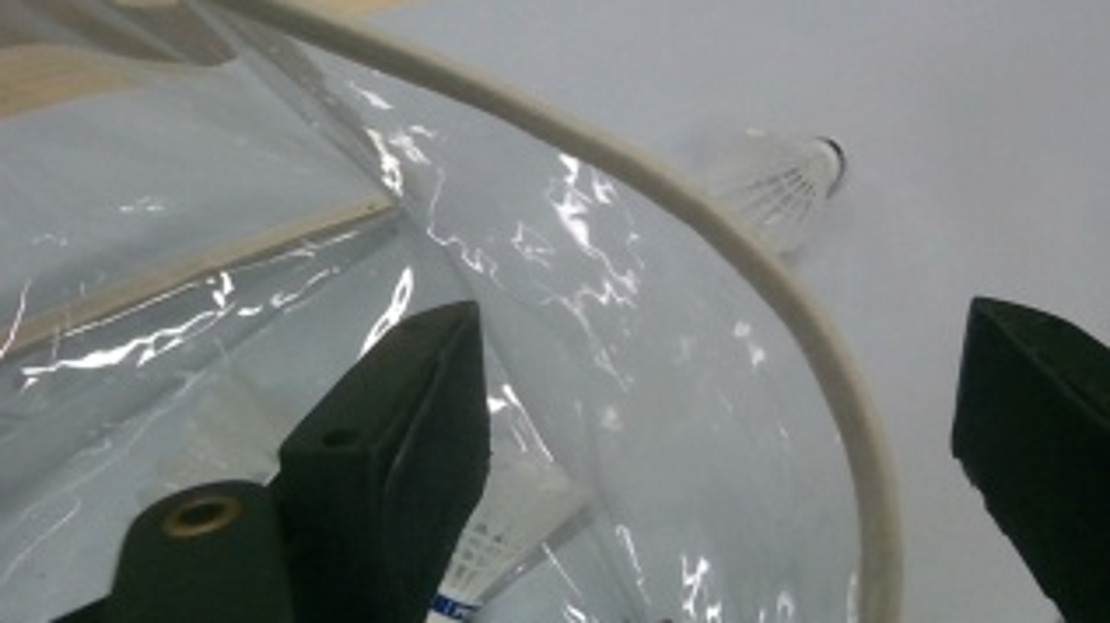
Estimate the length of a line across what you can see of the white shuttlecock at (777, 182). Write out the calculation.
Real size ≈ 6.2 cm
Opposite edges: (720, 151), (822, 206)
Apparent size = √((822 − 720)² + (206 − 151)²) = 116 px
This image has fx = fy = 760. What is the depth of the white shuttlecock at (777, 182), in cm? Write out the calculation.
Depth = focal length × real size / apparent size = 760 × 6.2 / 116 = 40.6 cm
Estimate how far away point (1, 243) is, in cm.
30.2
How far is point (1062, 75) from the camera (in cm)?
50.1
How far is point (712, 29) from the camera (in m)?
0.438
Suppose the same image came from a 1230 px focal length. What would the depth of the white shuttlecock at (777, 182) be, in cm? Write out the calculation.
Depth = focal length × real size / apparent size = 1230 × 6.2 / 116 = 65.7 cm
